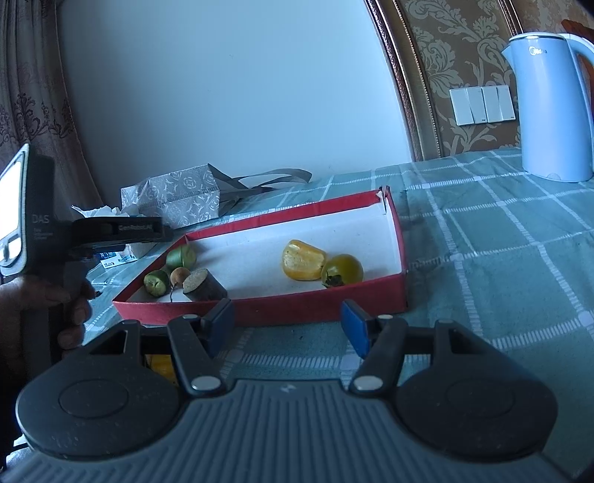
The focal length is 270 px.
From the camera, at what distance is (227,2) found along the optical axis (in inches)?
23.67

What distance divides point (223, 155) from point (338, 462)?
88.5 centimetres

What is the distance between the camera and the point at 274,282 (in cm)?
28.3

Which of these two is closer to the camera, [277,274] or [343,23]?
[277,274]

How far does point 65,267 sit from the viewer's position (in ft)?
0.544

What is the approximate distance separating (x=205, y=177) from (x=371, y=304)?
0.461 meters

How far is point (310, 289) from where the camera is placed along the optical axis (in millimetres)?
252

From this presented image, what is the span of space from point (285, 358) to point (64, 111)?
1.417m

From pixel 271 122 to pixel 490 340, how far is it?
29.75 inches

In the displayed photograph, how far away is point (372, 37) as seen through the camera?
1.829 ft

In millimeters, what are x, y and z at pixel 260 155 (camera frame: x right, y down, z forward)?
(-81, -245, 808)

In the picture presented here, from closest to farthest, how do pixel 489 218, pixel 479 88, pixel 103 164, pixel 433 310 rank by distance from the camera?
pixel 433 310 < pixel 489 218 < pixel 479 88 < pixel 103 164

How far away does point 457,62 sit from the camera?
46.3cm

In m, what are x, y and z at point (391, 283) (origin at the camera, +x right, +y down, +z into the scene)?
(0.070, 0.032, 0.175)

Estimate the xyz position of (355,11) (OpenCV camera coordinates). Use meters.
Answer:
(0.181, -0.593, 0.534)

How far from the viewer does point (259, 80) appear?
70.4 centimetres

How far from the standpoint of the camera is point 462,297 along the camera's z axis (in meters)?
0.175

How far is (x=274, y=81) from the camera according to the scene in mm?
695

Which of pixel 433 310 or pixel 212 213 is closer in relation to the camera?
pixel 433 310

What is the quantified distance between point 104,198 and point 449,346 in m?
1.376

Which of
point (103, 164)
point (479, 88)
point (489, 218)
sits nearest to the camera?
point (489, 218)

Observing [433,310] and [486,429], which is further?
[433,310]

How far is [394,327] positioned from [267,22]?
83.5cm
